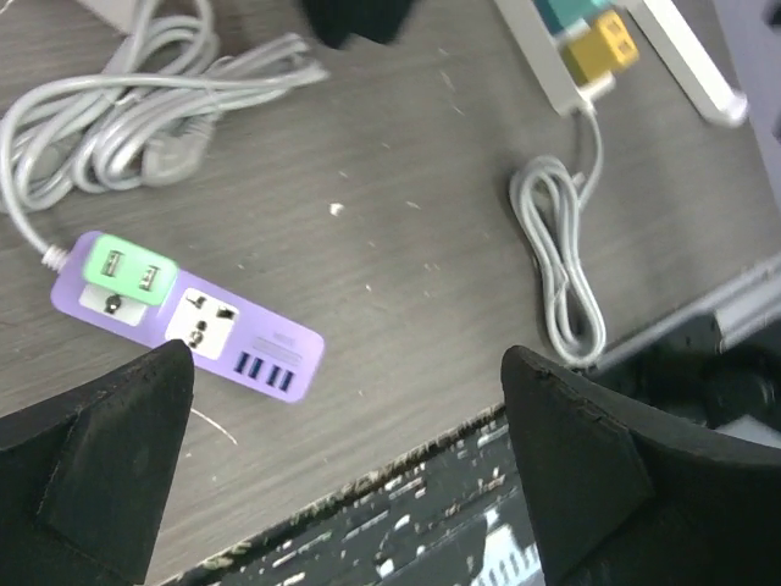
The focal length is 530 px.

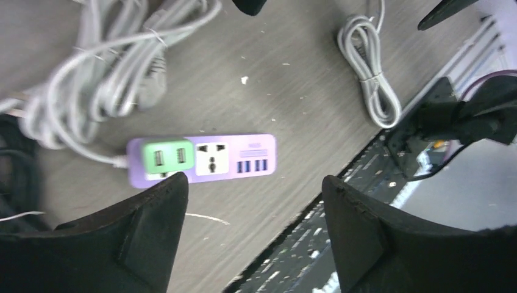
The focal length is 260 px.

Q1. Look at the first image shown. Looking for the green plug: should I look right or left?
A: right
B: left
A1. B: left

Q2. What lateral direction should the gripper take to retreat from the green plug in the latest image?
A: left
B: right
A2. B: right

